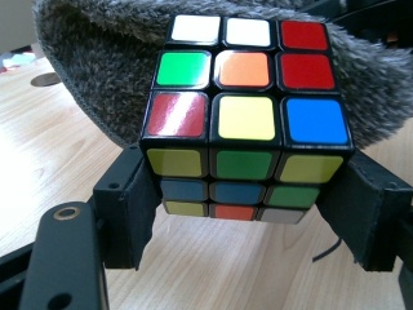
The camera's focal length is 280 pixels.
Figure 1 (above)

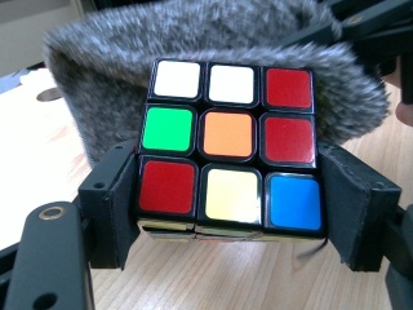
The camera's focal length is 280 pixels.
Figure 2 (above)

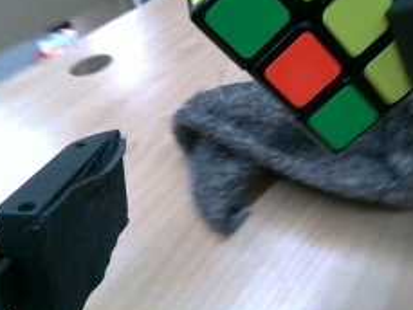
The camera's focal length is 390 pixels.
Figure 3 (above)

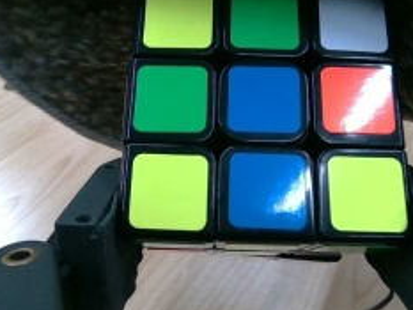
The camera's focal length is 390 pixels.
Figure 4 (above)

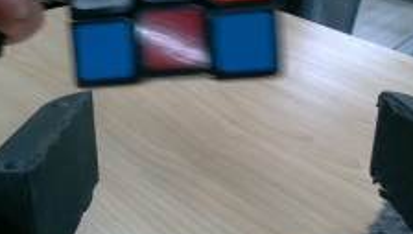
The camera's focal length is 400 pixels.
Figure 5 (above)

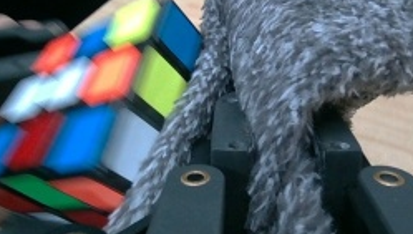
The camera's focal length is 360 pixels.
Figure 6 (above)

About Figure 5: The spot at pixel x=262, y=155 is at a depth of 30.0cm.
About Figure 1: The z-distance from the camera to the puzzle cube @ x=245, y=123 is 7.9cm.
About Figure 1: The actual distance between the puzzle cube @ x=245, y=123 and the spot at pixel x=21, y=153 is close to 27.9cm.
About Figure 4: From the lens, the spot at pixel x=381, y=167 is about 8.2cm away.
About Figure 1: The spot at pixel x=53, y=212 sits 7.0cm from the camera.
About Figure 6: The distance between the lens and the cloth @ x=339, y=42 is 7.5cm.
